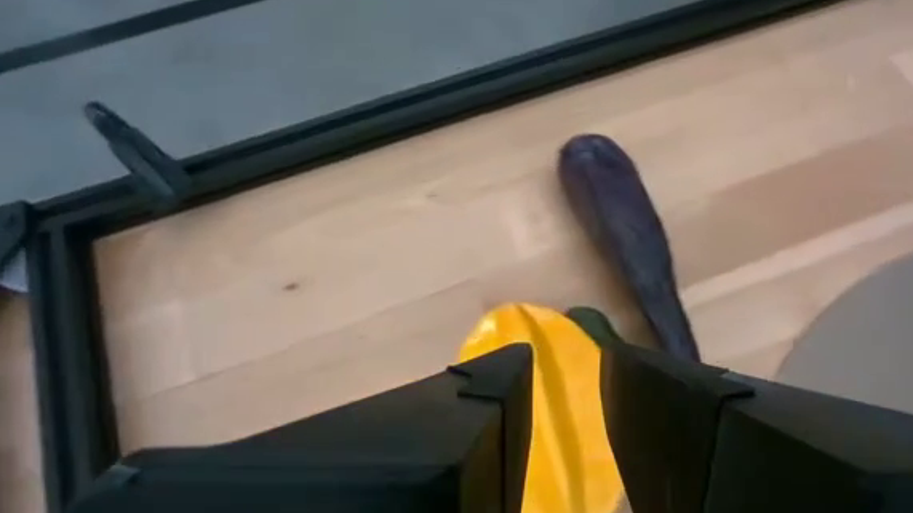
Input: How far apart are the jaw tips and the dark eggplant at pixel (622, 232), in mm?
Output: Estimated at 154 mm.
